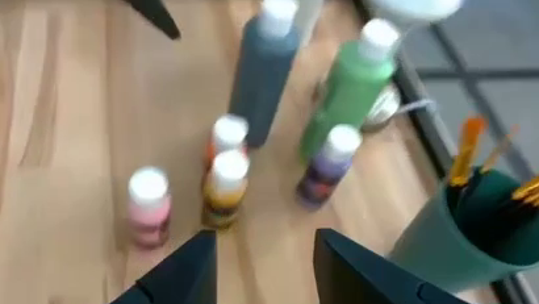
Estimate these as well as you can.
1. Suppose a calibration error shifted a marker from the teal cup at 434,252 to the purple bottle at 331,162. In which direction is the shift, right or left?
[A] right [B] left
B
2. If the robot clears objects from left to right in the image, which does it pick first, the cap at 279,8 or the teal cup at 434,252?
[A] the cap [B] the teal cup
A
3. If this photo were printed on thin paper and held up to a light, would the grey bottle at 270,34 look to the right or left of the taller green bottle at 363,63 when seen from the front?
[A] right [B] left
B
